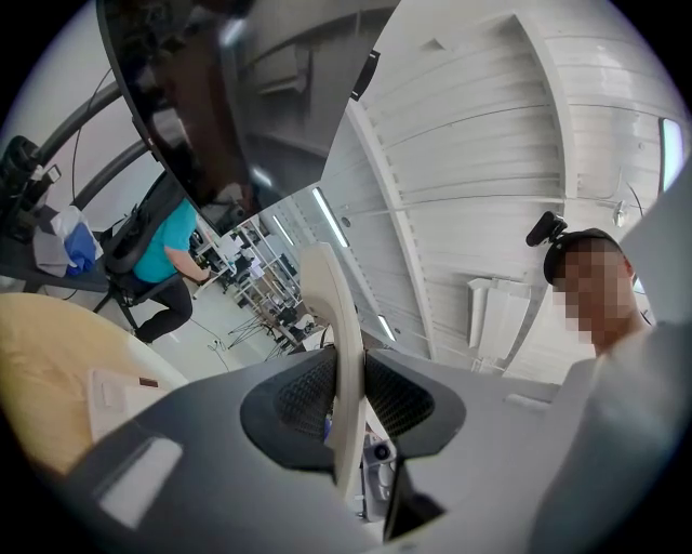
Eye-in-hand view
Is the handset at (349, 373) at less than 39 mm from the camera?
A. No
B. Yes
A.
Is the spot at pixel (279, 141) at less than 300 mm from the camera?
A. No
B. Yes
A.
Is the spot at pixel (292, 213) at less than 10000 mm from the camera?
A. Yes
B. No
A.
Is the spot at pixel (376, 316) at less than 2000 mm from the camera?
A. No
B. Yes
A.
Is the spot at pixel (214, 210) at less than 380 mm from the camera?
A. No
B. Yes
A.
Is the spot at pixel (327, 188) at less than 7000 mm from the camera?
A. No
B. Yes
B.
